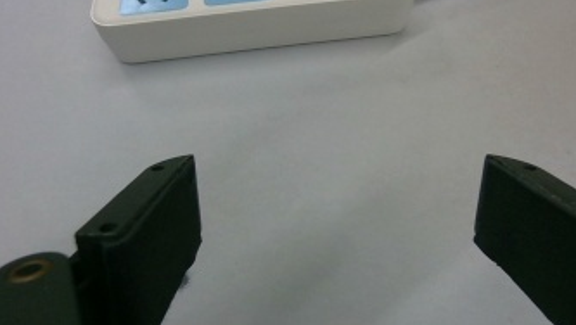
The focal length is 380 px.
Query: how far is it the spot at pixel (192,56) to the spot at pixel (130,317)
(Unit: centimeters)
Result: 16.2 cm.
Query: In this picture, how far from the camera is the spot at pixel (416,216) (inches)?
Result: 6.2 in.
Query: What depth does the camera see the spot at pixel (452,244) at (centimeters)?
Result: 15.1 cm.
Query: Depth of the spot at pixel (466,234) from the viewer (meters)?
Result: 0.152 m.
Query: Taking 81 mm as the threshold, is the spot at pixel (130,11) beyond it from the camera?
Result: Yes.
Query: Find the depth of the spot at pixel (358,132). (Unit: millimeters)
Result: 179 mm.
